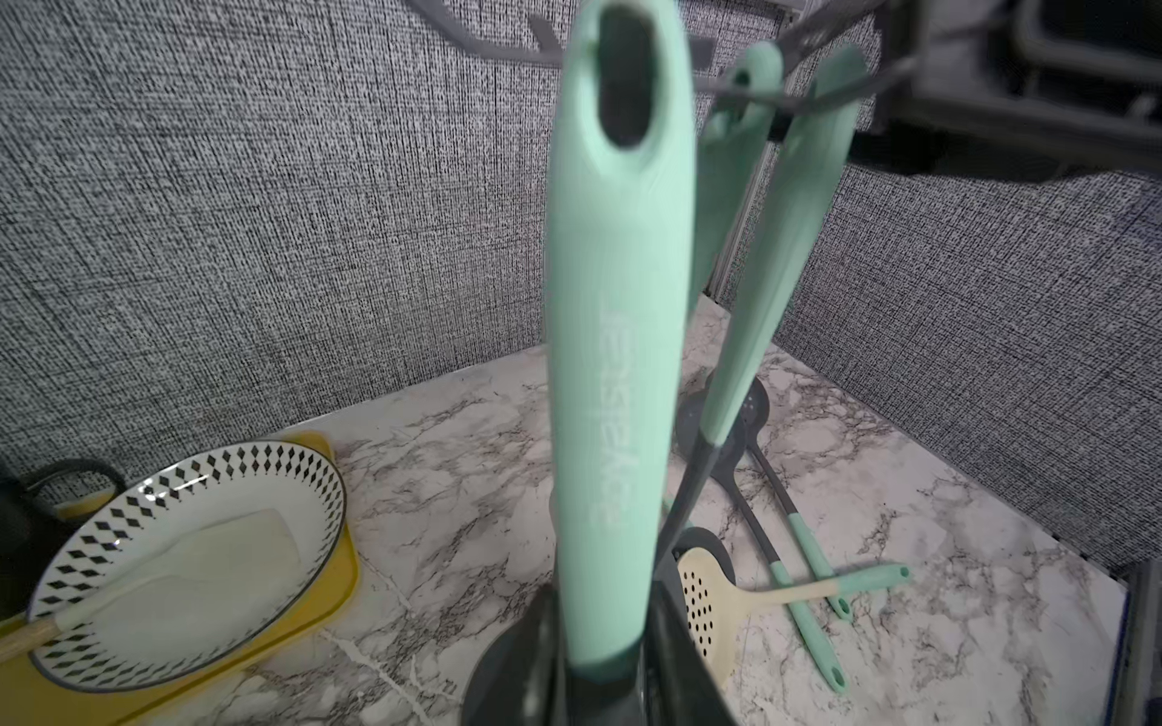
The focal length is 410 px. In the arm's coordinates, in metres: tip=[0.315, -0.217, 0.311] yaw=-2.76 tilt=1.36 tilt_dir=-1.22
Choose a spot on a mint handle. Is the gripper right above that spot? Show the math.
Mint handle: pixel (616, 377)
Where the gripper would land: (594, 599)
Gap right in the picture ≈ -0.007 m (as if seen from straight overhead; perspective puts the point's pixel right of the landing spot)
Gap up in the picture ≈ -0.003 m
Picture right, in the arm's axes = (cos(yaw), sin(yaw)) = (cos(-2.76), sin(-2.76)) = (-0.928, -0.372)
Picture up, in the arm's axes = (-sin(yaw), cos(yaw)) = (0.372, -0.928)
Move = gap right * picture right + gap up * picture up = -0.007 * (-0.928, -0.372) + (-0.003) * (0.372, -0.928) = (0.005, 0.005) m
New position = tip + move = (0.315, -0.217) + (0.005, 0.005) = (0.320, -0.212) m
Length of the move = sqrt(0.005^2 + 0.005^2) = 0.007 m
Lined up (within 0.02 m)? 0.007 < 0.02, so yes
